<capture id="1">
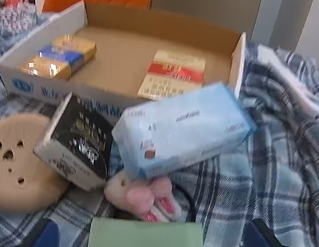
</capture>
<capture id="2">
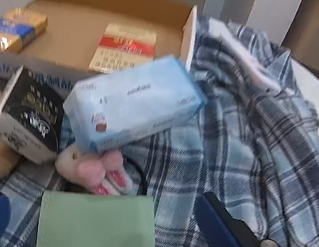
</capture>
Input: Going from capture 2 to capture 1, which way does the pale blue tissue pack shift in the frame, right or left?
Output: right
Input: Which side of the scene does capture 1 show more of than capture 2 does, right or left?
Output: left
